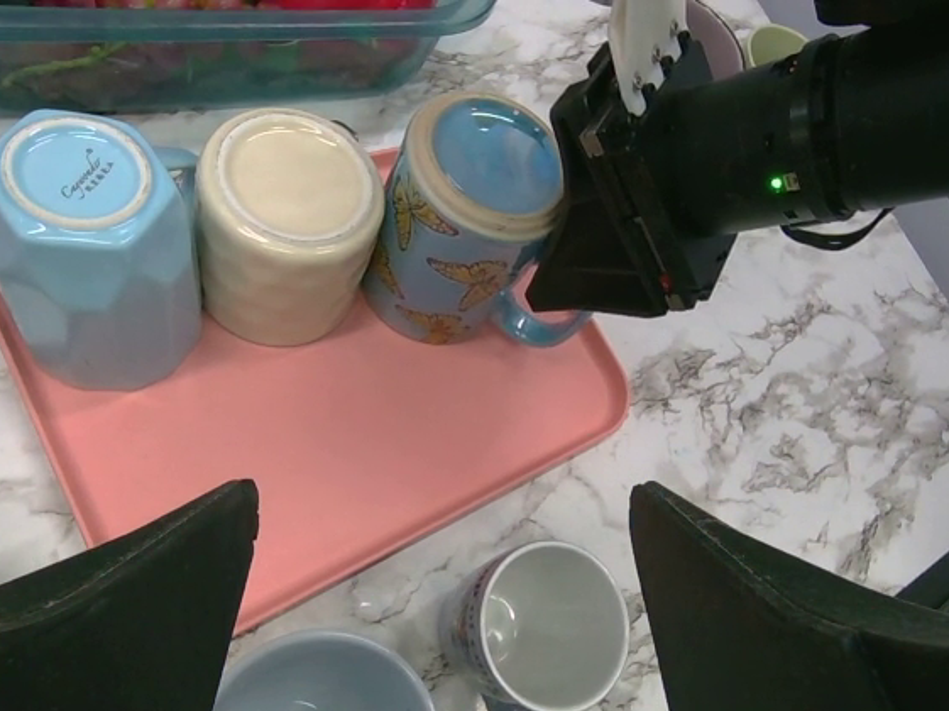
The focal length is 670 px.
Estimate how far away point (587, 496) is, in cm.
39.6
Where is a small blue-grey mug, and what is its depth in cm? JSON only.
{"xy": [474, 187], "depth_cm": 29.3}
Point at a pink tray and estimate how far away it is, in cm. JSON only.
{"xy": [373, 435], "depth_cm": 35.9}
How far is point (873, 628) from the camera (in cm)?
6.7
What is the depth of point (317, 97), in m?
0.419
